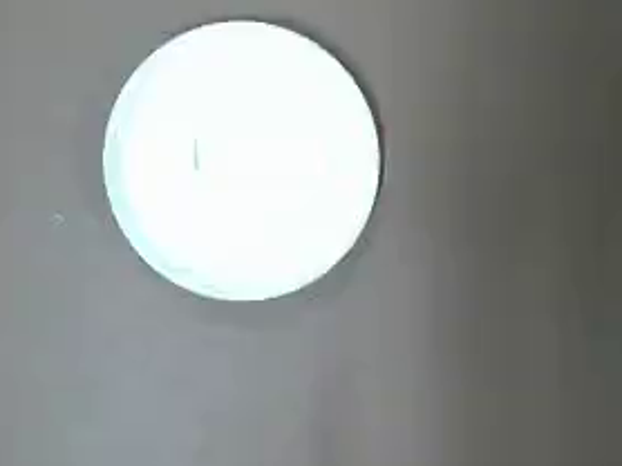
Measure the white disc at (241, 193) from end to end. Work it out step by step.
Actual size ≈ 18.4 cm
Endpoints: (241, 21), (241, 299)
Size in pixels = 299 - 21 = 278 px
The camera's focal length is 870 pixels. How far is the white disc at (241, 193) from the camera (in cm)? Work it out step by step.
Depth = focal length × actual size / size in pixels = 870 × 18.4 / 278 = 57.6 cm
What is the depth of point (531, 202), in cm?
59.8
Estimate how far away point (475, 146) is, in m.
0.594
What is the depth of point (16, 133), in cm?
59.7
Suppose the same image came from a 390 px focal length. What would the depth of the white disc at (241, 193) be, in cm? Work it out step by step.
Depth = focal length × actual size / size in pixels = 390 × 18.4 / 278 = 25.8 cm
